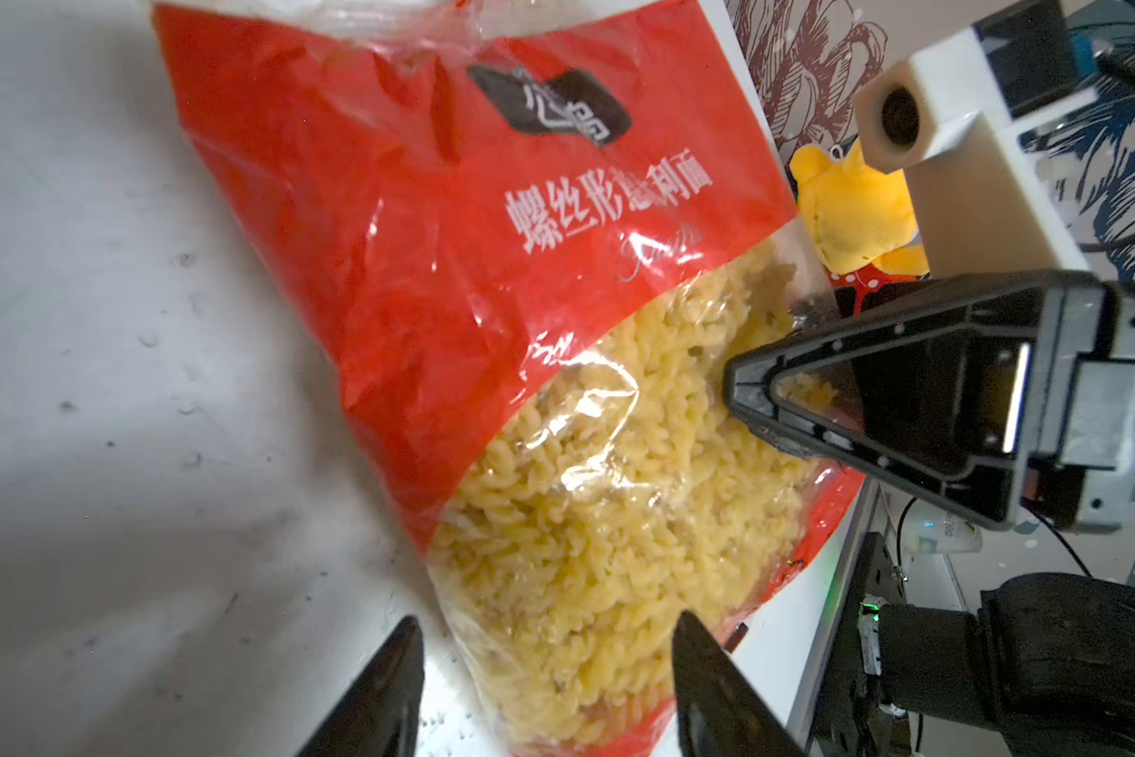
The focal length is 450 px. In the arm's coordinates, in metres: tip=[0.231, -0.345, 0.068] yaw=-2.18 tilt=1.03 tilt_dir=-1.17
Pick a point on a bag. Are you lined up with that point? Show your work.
Bag: at (502, 179)
Spot straight below the gripper: (498, 620)
Error right in the image ≈ -0.026 m
Error up in the image ≈ 0.086 m
Image right, in the arm's axes = (cos(yaw), sin(yaw)) = (cos(-2.18), sin(-2.18)) = (-0.572, -0.820)
Image up, in the arm's axes = (-sin(yaw), cos(yaw)) = (0.820, -0.572)
Move = error right × image right + error up × image up = -0.026 × (-0.572, -0.820) + 0.086 × (0.820, -0.572) = (0.085, -0.028) m
Target = tip + move = (0.231, -0.345) + (0.085, -0.028) = (0.316, -0.373) m
Distance to move = √(0.085² + (-0.028)²) = 0.089 m
Lined up (within 0.02 m)? 0.089 ≥ 0.02, so no
